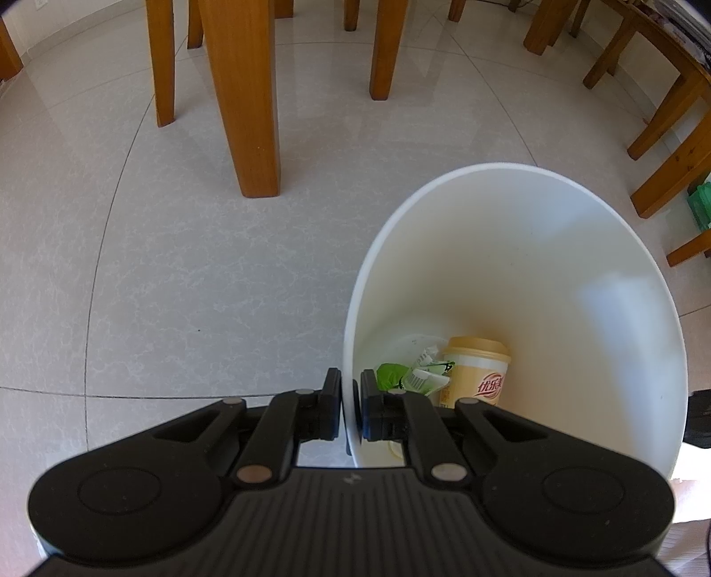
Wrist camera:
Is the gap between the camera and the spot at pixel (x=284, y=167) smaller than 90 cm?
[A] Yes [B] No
A

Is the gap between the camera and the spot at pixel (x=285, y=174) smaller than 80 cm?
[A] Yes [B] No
A

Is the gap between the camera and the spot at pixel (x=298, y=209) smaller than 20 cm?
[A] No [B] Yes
A

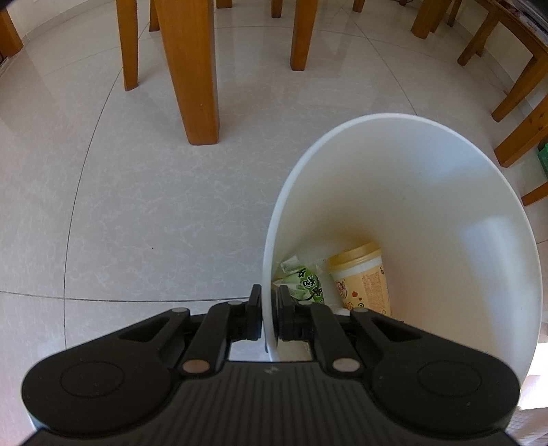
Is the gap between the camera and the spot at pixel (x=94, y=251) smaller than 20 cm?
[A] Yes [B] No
B

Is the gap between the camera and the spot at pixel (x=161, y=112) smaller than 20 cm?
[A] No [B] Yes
A

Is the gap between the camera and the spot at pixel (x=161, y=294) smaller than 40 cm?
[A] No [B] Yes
B

